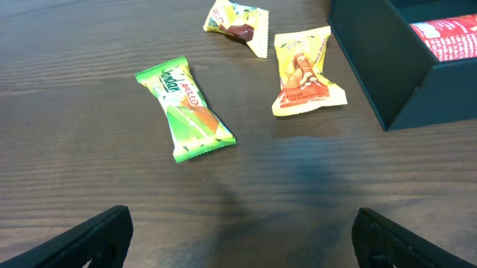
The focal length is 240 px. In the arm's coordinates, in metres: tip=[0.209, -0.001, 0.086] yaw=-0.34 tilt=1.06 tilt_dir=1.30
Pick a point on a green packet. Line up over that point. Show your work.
Green packet: at (187, 109)
Going straight down, the gripper lands at: (254, 257)
Gap right in the picture: about -0.056 m
Gap up in the picture: about 0.120 m
Picture right, in the arm's axes = (cos(yaw), sin(yaw)) = (cos(-0.34), sin(-0.34)) = (0.943, -0.333)
Picture up, in the arm's axes = (-sin(yaw), cos(yaw)) = (0.333, 0.943)
Move = gap right * picture right + gap up * picture up = -0.056 * (0.943, -0.333) + 0.120 * (0.333, 0.943) = (-0.013, 0.132) m
New position = tip + move = (0.209, -0.001) + (-0.013, 0.132) = (0.196, 0.131) m
Length of the move = sqrt((-0.013)^2 + 0.132^2) = 0.133 m
Lined up to begin with (within 0.02 m)? 0.133 >= 0.02, so no
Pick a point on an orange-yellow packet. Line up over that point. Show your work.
Orange-yellow packet: at (302, 71)
Going straight down, the gripper lands at: (254, 257)
Gap right in the picture: about 0.051 m
Gap up in the picture: about 0.152 m
Picture right, in the arm's axes = (cos(yaw), sin(yaw)) = (cos(-0.34), sin(-0.34)) = (0.943, -0.333)
Picture up, in the arm's axes = (-sin(yaw), cos(yaw)) = (0.333, 0.943)
Move = gap right * picture right + gap up * picture up = 0.051 * (0.943, -0.333) + 0.152 * (0.333, 0.943) = (0.099, 0.126) m
New position = tip + move = (0.209, -0.001) + (0.099, 0.126) = (0.308, 0.125) m
Length of the move = sqrt(0.099^2 + 0.126^2) = 0.160 m
Lined up to begin with (within 0.02 m)? 0.160 >= 0.02, so no
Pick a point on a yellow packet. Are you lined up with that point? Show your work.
Yellow packet: at (237, 21)
Going straight down, the gripper lands at: (254, 257)
Gap right in the picture: about -0.011 m
Gap up in the picture: about 0.250 m
Picture right, in the arm's axes = (cos(yaw), sin(yaw)) = (cos(-0.34), sin(-0.34)) = (0.943, -0.333)
Picture up, in the arm's axes = (-sin(yaw), cos(yaw)) = (0.333, 0.943)
Move = gap right * picture right + gap up * picture up = -0.011 * (0.943, -0.333) + 0.250 * (0.333, 0.943) = (0.073, 0.239) m
New position = tip + move = (0.209, -0.001) + (0.073, 0.239) = (0.282, 0.238) m
Length of the move = sqrt(0.073^2 + 0.239^2) = 0.250 m
Lined up (within 0.02 m)? 0.250 >= 0.02, so no
